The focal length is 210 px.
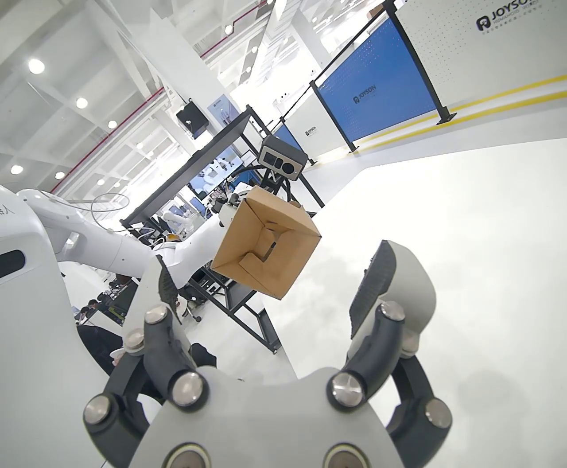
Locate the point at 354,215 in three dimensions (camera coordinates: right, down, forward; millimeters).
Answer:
(215, -50, 604)

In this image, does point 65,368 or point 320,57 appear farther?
point 320,57

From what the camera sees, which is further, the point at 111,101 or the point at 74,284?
the point at 111,101

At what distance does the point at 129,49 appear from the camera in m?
3.039

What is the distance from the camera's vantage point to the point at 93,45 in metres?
2.651

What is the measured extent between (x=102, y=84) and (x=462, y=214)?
489.8 cm

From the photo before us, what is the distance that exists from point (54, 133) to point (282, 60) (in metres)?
4.601

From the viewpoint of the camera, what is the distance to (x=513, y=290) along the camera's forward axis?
233mm

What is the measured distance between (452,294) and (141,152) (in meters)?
5.746

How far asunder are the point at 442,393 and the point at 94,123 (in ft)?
17.321

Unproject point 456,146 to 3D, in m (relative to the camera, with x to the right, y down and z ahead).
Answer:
(1.418, -0.691, 1.609)

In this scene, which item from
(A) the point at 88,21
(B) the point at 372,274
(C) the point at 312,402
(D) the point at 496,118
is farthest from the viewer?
(A) the point at 88,21

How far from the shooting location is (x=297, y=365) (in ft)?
1.196

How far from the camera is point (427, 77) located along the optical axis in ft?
6.582

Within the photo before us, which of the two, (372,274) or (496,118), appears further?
(496,118)

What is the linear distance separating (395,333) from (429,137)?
267.7 cm

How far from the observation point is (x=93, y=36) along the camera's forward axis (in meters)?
2.548

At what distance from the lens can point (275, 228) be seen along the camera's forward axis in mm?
221

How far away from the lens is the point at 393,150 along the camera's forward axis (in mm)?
2419

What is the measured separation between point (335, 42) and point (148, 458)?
573.5 centimetres

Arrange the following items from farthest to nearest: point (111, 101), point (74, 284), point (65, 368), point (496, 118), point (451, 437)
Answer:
point (111, 101) → point (74, 284) → point (496, 118) → point (65, 368) → point (451, 437)

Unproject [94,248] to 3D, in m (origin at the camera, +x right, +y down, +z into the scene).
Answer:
(-0.368, 0.029, 0.418)

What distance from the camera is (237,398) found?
0.061m
